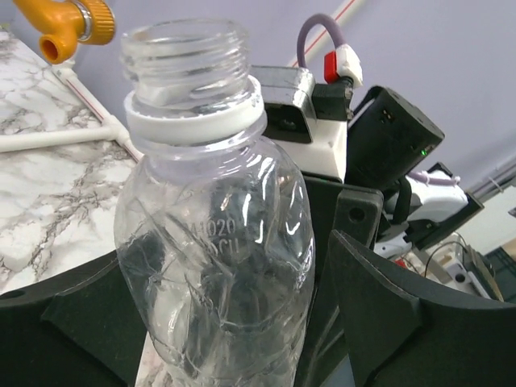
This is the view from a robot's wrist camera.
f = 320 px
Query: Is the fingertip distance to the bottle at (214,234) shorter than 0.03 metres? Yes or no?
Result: No
